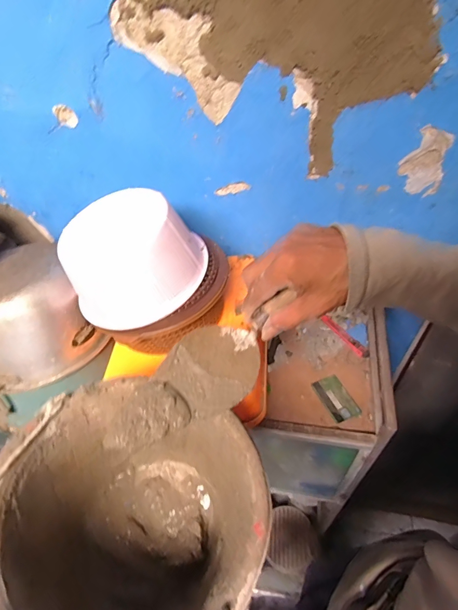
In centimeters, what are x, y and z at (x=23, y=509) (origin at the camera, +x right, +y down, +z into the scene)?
(-19.4, 19.4, 36.0)

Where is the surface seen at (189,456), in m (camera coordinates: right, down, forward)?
(-0.048, 0.184, 0.461)

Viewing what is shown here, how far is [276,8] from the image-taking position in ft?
1.535

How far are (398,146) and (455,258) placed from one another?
1.030 ft

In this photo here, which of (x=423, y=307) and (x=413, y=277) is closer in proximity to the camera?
(x=413, y=277)

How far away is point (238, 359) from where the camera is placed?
15.09 inches

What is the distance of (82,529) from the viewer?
0.429 metres

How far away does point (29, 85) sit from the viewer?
588 millimetres

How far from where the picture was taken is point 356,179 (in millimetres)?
616

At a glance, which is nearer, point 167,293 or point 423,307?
point 423,307

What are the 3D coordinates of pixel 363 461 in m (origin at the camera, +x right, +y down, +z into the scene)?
(0.235, 0.273, 0.663)

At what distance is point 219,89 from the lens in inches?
21.74

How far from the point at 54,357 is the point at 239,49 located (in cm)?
52.0

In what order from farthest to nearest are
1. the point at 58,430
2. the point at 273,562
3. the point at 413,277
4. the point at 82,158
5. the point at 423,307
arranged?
the point at 273,562
the point at 82,158
the point at 58,430
the point at 423,307
the point at 413,277

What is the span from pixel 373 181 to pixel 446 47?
191 millimetres

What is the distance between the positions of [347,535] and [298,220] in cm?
181.7

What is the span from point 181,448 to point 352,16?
0.562 meters

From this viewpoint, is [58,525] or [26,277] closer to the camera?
[58,525]

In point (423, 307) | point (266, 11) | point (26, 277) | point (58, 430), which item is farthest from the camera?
point (26, 277)

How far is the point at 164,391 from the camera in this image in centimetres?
34.8

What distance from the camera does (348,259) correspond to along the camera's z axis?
12.09 inches

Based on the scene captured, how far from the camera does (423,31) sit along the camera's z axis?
0.462 m

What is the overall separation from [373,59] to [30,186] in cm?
63.0
